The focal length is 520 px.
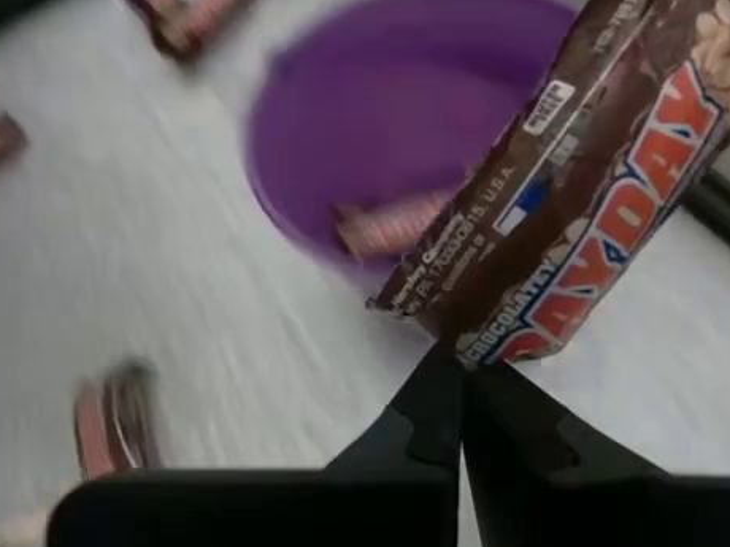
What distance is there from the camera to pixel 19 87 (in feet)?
1.42

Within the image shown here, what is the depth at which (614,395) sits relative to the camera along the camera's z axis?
238 millimetres

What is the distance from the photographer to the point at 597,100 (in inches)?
2.78

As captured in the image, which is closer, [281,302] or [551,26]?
[551,26]

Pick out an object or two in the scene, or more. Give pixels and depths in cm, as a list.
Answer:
- PayDay bar [603,175]: 7.2 cm

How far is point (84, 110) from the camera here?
406 millimetres

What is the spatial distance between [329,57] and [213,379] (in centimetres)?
17.7

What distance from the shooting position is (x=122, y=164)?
0.37 meters

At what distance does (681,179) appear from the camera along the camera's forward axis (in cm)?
7.2

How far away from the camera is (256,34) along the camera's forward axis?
1.327ft

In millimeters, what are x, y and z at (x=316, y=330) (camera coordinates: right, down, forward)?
(-26, 31, 288)

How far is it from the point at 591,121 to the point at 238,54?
1.242 ft

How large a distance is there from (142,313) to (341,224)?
0.469 ft

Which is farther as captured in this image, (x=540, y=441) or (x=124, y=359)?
(x=124, y=359)

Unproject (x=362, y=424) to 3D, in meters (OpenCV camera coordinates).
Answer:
(0.000, 0.076, 0.261)

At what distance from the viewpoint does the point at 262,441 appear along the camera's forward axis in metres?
0.27

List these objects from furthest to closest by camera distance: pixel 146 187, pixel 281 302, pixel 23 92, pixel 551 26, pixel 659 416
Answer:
pixel 23 92 → pixel 146 187 → pixel 281 302 → pixel 659 416 → pixel 551 26

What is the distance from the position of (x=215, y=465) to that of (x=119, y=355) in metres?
0.09
